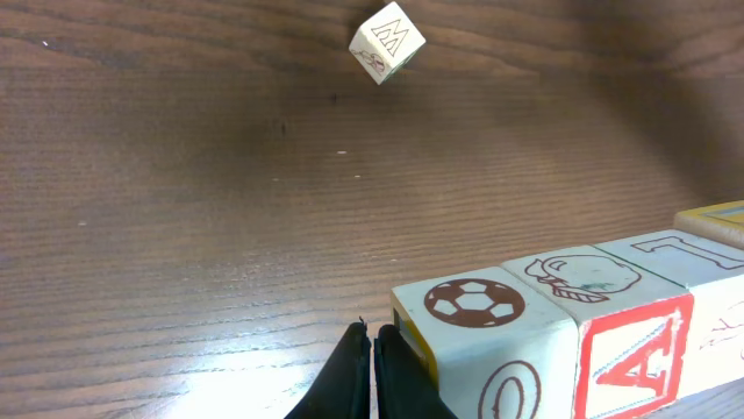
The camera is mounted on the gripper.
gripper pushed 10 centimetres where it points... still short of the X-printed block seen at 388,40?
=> yes
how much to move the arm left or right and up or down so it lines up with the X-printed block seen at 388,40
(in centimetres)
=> 0.9 centimetres to the right and 6.5 centimetres up, roughly.
